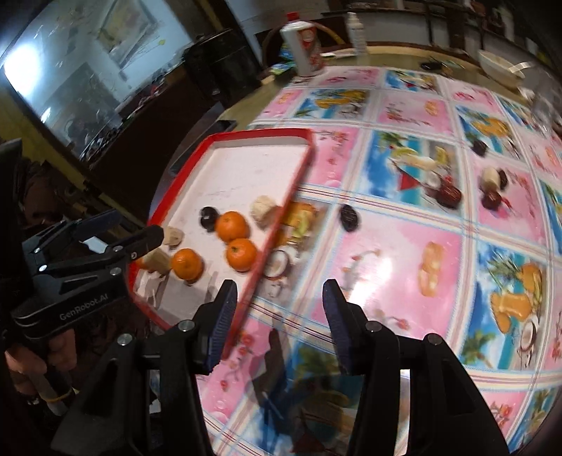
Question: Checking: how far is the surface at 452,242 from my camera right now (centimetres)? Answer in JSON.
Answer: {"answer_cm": 16.2}

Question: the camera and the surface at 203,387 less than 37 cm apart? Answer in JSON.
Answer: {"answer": true}

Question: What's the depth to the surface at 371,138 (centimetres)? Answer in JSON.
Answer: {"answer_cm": 26.3}

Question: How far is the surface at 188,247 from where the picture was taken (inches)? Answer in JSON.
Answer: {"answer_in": 10.7}

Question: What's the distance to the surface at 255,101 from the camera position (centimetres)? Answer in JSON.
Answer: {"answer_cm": 44.8}

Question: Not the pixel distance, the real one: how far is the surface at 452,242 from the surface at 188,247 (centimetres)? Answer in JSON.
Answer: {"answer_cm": 31.2}

